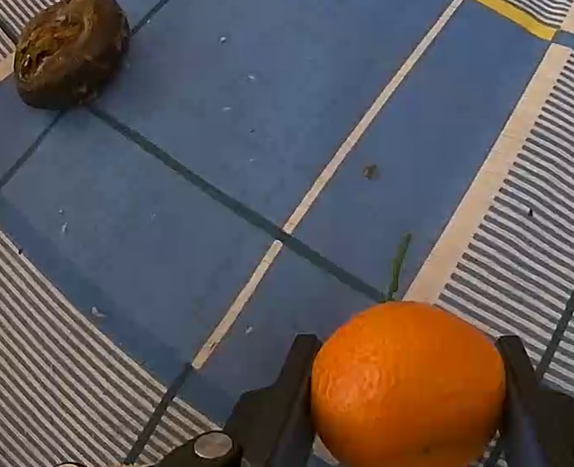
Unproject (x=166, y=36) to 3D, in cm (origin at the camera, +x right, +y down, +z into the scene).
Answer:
(-4.6, -6.9, 17.1)

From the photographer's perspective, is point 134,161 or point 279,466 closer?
point 279,466

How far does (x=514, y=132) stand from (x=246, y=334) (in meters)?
0.097

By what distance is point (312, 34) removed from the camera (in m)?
0.161

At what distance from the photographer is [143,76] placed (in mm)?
166

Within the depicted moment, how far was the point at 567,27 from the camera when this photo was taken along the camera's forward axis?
0.148m

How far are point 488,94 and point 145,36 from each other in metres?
0.122

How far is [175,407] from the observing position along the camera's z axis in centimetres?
12.8

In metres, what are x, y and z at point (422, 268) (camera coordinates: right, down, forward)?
(0.035, 0.009, 0.130)

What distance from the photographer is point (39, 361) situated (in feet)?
0.450

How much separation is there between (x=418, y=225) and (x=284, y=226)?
0.037 m

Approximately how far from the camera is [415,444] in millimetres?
91

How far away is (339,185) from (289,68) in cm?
4.5

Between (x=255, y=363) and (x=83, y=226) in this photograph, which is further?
(x=83, y=226)

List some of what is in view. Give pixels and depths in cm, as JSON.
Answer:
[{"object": "dark wrinkled fruit", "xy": [70, 47], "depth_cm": 14.9}, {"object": "mandarin", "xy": [407, 393], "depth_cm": 9.1}]

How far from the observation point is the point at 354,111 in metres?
0.149

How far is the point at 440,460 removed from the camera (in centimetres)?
9.2
